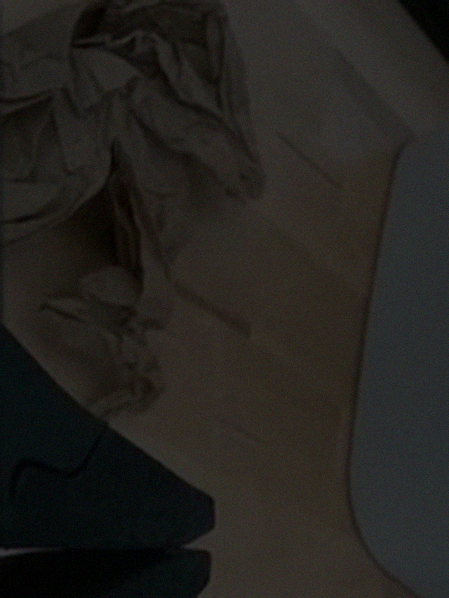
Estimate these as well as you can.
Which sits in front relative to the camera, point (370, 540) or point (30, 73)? Point (30, 73) is nearer the lens.
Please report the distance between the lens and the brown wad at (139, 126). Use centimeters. Roughly 25.2cm from the viewpoint.
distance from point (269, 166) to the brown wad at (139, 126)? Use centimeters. Somewhere around 6.4cm.
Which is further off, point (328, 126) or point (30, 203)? The farther one is point (328, 126).
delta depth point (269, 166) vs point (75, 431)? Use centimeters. Roughly 23.3cm farther from the camera.
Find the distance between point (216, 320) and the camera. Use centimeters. About 26.6cm.
